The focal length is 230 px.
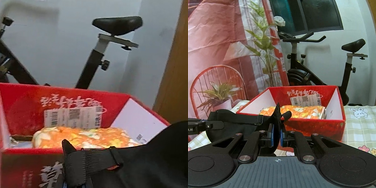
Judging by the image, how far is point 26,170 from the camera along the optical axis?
9.20 inches

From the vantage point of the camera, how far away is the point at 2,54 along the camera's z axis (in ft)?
3.413

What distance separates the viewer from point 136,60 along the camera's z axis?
1.290 m

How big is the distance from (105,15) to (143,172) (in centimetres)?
125.4

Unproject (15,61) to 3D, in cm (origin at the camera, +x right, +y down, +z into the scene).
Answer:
(-37.6, -16.5, 106.6)

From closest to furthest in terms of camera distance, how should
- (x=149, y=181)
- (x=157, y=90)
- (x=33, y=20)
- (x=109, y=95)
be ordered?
(x=149, y=181) < (x=109, y=95) < (x=157, y=90) < (x=33, y=20)

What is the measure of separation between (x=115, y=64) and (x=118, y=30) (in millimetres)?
411

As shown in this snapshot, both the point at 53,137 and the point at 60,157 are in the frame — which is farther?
the point at 53,137

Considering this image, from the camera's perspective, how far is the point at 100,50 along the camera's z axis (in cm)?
110.5

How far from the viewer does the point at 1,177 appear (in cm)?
22.6

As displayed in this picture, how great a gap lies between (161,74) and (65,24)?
650 millimetres

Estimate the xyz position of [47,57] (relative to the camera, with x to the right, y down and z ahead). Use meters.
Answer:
(-0.273, -0.222, 1.342)

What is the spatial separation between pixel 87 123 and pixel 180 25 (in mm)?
584

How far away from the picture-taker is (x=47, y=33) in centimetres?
130.2

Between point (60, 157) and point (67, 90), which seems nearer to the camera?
point (60, 157)

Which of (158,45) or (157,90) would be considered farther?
(158,45)

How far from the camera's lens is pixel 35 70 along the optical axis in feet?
4.431

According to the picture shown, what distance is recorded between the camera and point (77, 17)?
1306 millimetres

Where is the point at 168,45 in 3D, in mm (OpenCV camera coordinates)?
(330, -217, 966)

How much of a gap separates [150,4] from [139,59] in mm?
327

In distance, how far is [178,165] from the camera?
0.209 meters

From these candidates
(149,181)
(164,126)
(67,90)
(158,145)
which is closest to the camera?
(149,181)

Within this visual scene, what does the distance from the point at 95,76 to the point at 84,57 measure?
148 millimetres
